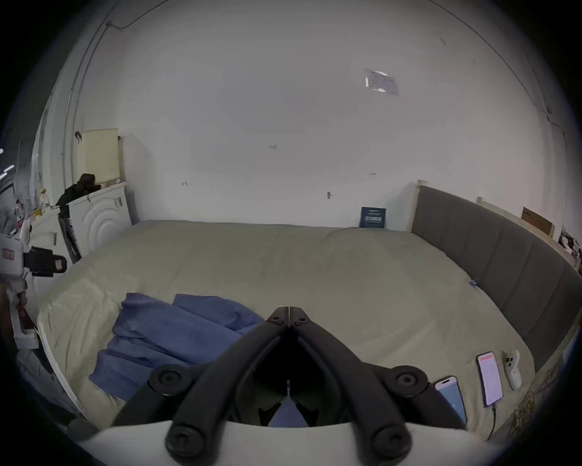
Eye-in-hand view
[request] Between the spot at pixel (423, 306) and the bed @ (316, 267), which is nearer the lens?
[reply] spot at pixel (423, 306)
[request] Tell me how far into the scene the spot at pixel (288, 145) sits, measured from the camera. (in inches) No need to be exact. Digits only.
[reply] 36
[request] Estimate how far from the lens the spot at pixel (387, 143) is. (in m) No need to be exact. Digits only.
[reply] 0.86
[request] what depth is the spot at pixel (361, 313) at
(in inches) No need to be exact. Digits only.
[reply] 16
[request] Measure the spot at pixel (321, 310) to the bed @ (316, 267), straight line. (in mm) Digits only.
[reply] 202
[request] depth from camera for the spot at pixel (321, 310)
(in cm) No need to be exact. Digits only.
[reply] 42
